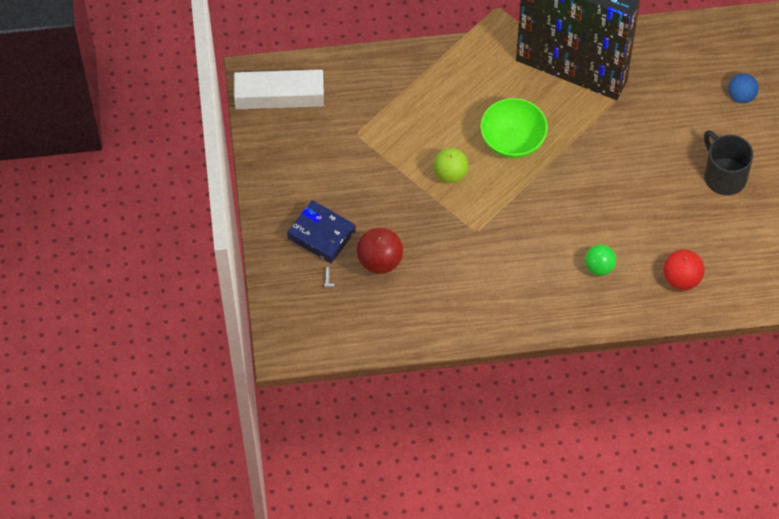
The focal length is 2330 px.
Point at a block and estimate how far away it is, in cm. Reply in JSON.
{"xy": [278, 89], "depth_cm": 435.8}
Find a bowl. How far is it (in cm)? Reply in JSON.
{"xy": [514, 128], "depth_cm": 436.0}
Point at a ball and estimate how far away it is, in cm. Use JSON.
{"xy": [743, 88], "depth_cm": 434.2}
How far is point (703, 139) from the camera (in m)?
4.310
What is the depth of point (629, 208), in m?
4.283
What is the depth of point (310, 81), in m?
4.366
